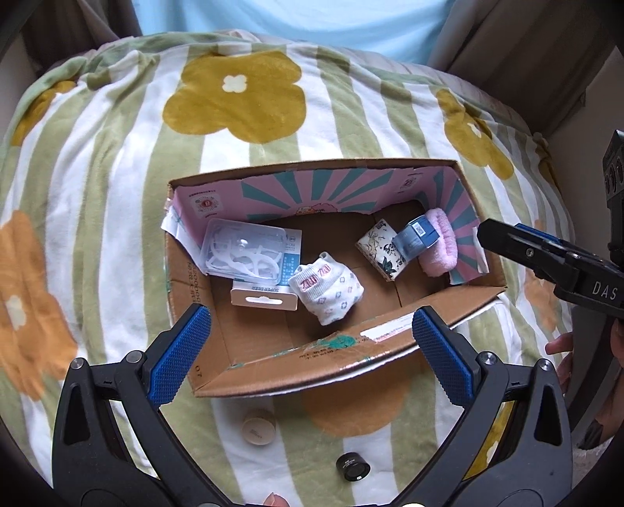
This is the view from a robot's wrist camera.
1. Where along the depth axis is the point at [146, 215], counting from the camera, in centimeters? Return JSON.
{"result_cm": 24.0}
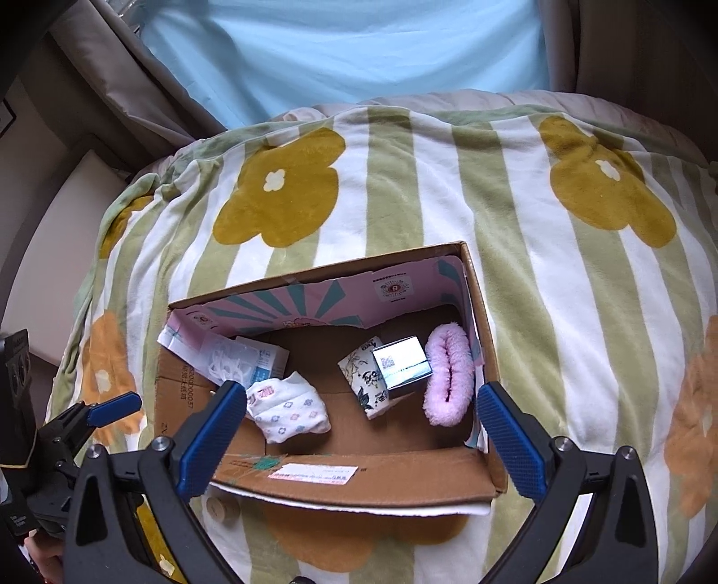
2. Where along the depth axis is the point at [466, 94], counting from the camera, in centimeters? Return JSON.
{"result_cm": 44.1}
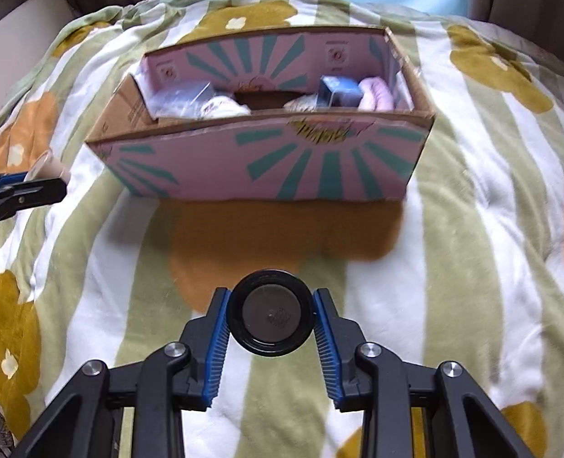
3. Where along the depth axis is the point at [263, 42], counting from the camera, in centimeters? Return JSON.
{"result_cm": 28.0}
